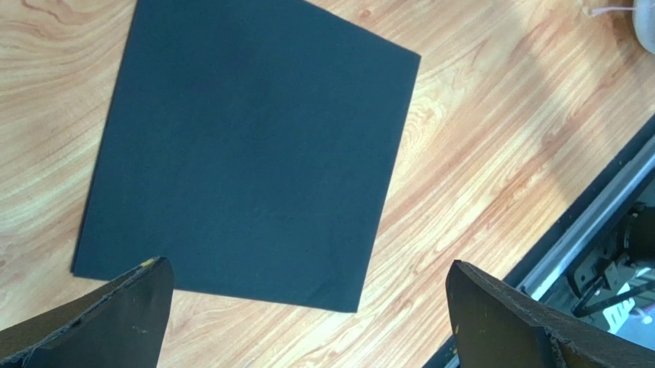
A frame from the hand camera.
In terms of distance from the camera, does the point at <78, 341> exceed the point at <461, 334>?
no

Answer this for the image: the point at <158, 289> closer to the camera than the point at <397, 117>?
yes

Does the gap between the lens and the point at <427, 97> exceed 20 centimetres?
yes

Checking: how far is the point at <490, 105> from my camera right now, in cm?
41.9

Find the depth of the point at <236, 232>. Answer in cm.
31.8

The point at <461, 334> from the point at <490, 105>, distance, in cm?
31.8

